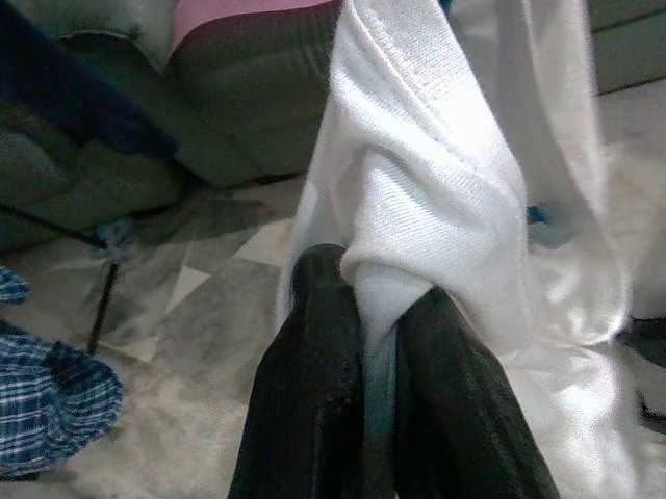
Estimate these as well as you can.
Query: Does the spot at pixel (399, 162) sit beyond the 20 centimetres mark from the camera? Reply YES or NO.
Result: NO
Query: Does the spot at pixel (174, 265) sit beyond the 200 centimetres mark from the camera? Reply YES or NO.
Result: NO
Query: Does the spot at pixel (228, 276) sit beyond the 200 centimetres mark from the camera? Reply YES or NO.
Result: NO
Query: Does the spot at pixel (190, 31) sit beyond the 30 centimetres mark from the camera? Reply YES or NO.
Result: YES
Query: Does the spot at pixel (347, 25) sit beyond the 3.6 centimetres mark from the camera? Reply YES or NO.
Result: YES
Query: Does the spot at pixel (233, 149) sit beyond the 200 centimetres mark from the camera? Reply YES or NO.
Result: NO
